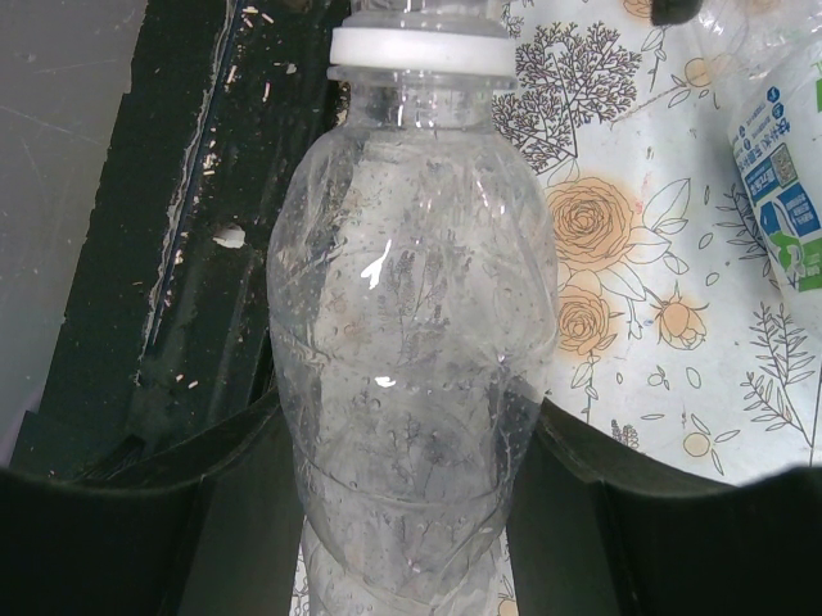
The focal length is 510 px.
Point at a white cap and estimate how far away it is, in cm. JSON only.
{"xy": [369, 48], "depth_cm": 7.5}
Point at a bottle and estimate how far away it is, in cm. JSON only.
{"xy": [412, 257], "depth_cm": 7.7}
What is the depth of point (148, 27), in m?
0.274
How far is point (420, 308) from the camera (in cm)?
7.7
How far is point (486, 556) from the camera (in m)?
0.098
